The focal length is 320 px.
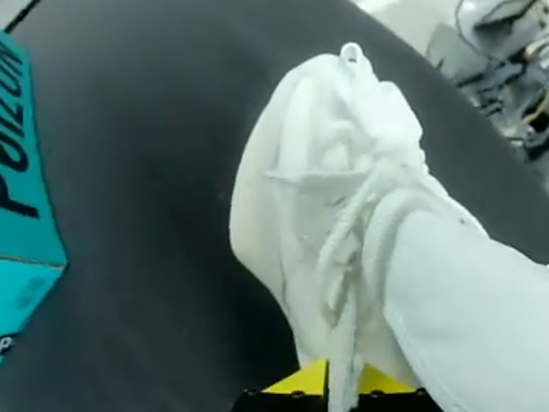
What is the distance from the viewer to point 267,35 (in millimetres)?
308

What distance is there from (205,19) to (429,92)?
0.862 ft

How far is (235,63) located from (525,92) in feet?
3.322

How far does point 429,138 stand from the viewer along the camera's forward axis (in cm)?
25.7

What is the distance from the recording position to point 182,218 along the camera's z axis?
268 millimetres

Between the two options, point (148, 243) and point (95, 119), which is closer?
point (148, 243)

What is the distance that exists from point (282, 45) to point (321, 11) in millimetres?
66

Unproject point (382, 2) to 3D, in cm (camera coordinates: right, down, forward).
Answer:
(43.6, -96.4, 122.2)

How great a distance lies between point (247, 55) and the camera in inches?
11.95

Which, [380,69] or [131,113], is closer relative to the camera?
[380,69]

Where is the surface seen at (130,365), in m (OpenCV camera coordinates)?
(-0.137, 0.135, 0.244)

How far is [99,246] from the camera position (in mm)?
275

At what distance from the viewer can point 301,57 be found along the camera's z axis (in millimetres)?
295

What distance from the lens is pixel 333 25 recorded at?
0.303m

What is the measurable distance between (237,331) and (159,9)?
393 mm

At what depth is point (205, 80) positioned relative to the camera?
302mm

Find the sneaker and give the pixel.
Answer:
[417,261]

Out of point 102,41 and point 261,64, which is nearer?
point 261,64
